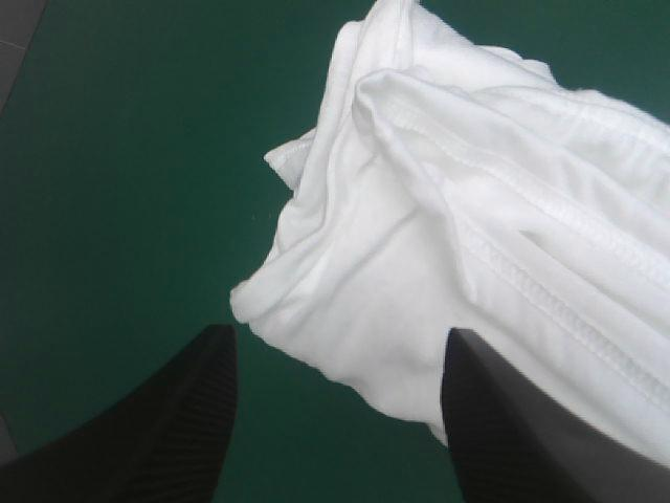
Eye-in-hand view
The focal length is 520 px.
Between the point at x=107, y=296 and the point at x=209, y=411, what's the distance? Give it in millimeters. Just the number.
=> 325
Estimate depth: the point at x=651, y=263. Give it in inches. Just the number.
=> 7.1
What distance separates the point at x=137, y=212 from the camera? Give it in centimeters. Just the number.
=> 37.8
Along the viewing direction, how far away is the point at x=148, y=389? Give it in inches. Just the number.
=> 3.5
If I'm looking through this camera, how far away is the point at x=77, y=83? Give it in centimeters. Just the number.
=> 44.2
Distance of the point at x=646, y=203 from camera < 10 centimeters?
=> no
